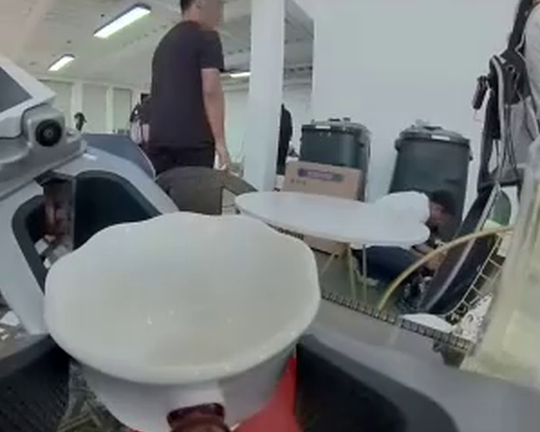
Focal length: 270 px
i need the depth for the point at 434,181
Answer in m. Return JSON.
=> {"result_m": 2.00}
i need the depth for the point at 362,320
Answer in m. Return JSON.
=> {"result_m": 0.27}
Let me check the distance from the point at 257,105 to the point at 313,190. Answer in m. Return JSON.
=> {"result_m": 0.92}
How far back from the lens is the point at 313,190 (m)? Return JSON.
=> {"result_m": 2.24}
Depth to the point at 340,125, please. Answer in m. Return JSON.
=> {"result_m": 2.28}
